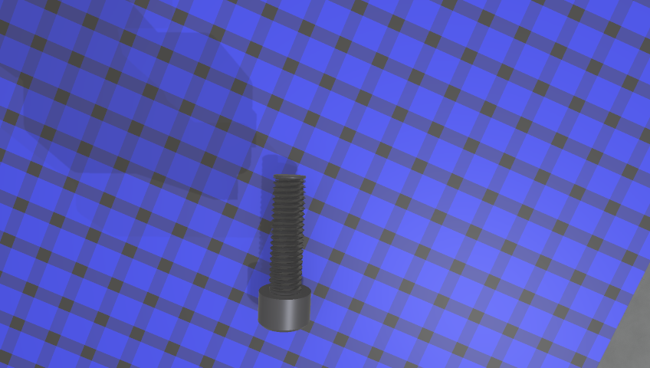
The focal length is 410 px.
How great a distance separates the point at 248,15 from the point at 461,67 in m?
0.132

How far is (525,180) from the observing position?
25.3cm

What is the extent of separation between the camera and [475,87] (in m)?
0.249

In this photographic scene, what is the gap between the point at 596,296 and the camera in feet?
0.849

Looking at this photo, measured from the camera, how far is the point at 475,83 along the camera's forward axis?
24.9cm

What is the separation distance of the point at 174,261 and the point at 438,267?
0.166 metres

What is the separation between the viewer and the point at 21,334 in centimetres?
26.1

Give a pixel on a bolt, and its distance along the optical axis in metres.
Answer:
[286,277], 0.233 metres

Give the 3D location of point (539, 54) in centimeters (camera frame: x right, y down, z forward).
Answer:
(13.0, -7.8, 24.7)

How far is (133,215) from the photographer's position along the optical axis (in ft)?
0.837

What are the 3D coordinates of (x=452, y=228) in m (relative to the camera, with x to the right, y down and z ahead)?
(0.080, 0.028, 0.255)

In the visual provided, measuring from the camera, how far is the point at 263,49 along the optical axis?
0.247m

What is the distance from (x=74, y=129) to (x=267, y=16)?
0.137 meters

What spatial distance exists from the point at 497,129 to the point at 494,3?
0.075 meters

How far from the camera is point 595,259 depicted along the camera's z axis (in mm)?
257
